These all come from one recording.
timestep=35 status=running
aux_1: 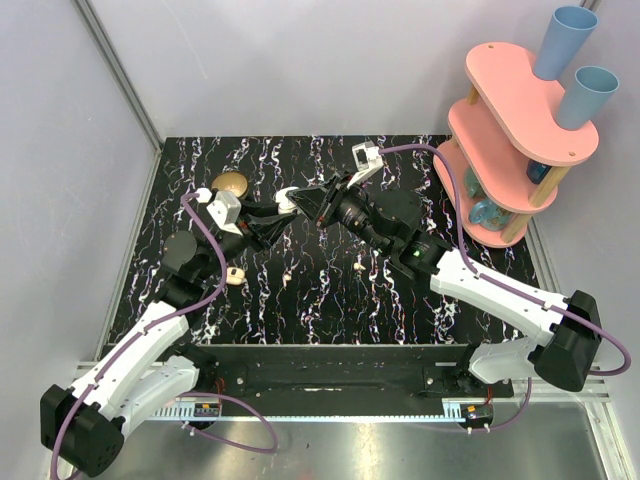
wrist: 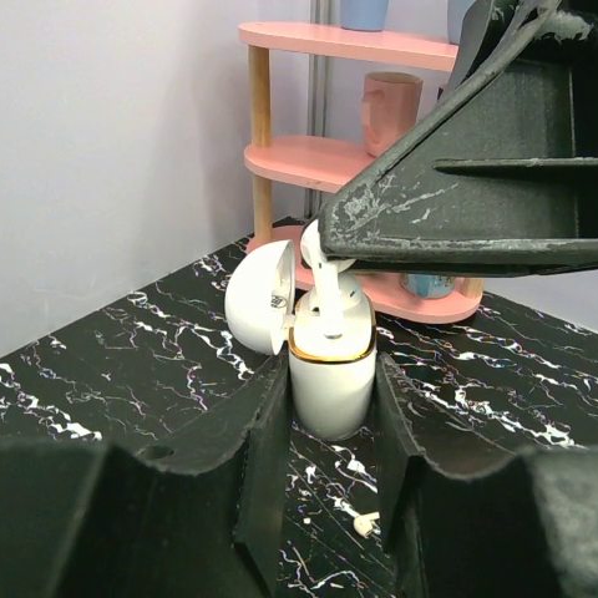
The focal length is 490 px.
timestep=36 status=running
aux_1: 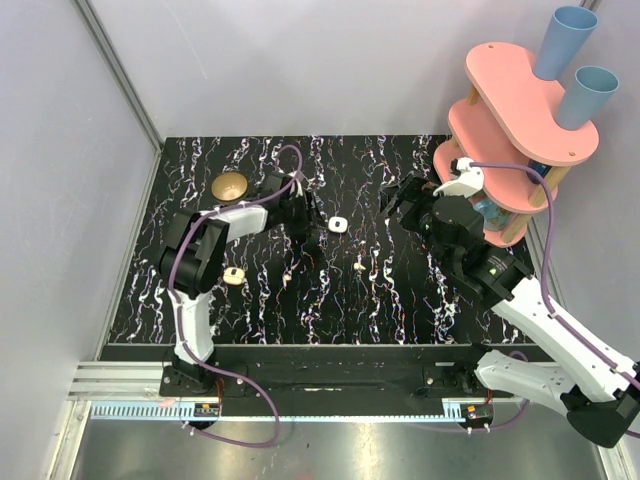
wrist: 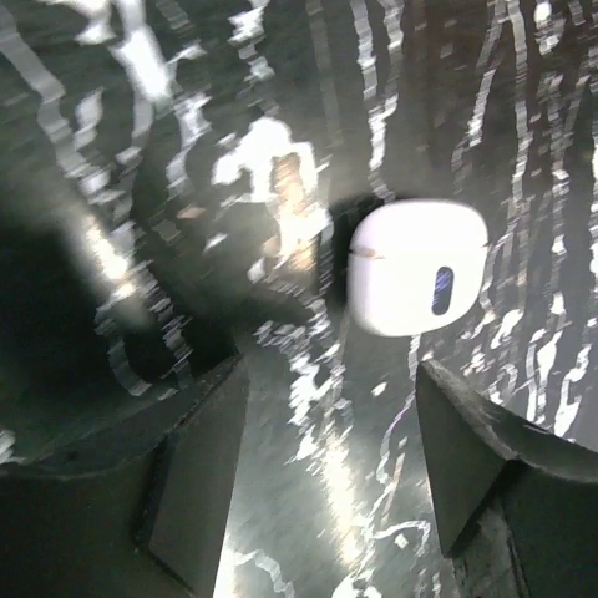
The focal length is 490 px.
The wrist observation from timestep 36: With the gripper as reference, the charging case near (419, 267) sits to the right.
